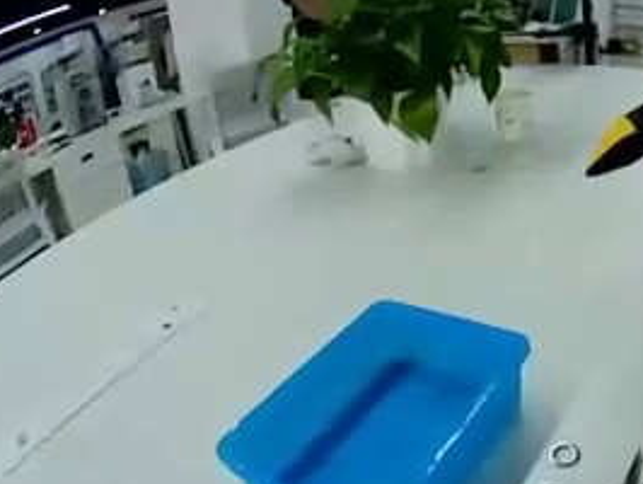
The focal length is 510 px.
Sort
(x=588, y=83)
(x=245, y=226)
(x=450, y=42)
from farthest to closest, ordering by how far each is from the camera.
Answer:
(x=588, y=83)
(x=245, y=226)
(x=450, y=42)

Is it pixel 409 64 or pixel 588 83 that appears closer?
pixel 409 64

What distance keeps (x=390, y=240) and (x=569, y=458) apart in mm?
354

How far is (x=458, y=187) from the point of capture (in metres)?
0.676

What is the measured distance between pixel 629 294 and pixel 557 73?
130.8cm

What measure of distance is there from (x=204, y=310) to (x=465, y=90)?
1057mm

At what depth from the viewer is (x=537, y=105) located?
1.078 metres

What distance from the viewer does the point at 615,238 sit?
0.466 m

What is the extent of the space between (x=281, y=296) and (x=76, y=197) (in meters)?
2.257

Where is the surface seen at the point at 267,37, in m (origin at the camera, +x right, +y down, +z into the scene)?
(-0.423, -1.289, 3.111)

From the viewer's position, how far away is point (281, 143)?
1.163m

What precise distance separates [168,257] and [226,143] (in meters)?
2.409

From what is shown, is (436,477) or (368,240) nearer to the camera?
(436,477)

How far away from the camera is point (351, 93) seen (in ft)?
2.203

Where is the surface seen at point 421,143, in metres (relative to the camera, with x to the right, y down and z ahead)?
(0.150, -0.153, 0.777)

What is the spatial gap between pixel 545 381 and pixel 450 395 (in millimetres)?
67

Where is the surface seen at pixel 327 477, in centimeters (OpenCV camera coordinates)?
(-0.3, 14.2, 29.1)

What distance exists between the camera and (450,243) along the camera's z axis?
0.535 metres

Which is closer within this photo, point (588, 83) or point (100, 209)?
point (588, 83)

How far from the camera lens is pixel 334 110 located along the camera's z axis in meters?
0.815

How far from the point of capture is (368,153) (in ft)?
2.741

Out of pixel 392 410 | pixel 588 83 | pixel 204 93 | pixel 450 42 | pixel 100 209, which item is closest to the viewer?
pixel 392 410

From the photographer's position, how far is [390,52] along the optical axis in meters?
0.658
